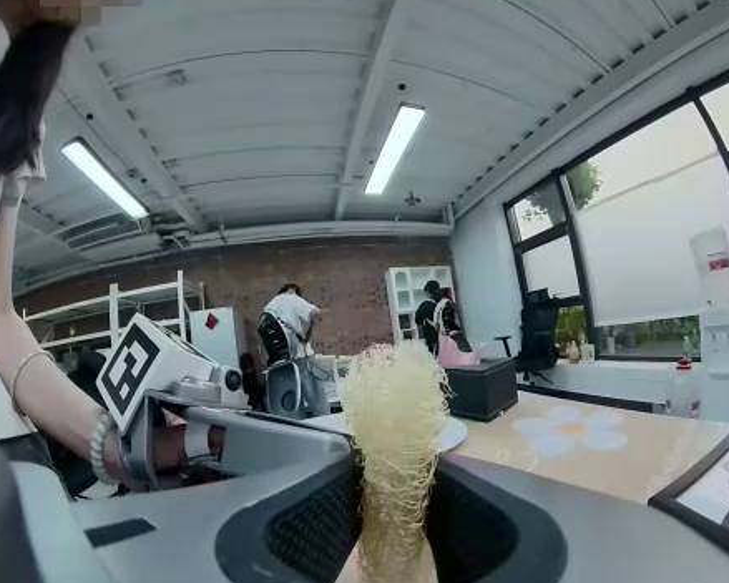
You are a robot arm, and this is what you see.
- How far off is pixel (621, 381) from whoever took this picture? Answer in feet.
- 4.9 ft
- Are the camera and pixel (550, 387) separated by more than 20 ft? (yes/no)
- No
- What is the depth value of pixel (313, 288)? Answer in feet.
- 11.8 ft
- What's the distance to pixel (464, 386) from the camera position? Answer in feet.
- 1.4 ft
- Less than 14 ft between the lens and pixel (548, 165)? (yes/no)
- Yes
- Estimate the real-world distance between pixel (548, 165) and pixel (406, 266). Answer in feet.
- 7.9 ft
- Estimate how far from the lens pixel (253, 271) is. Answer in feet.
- 11.3 ft
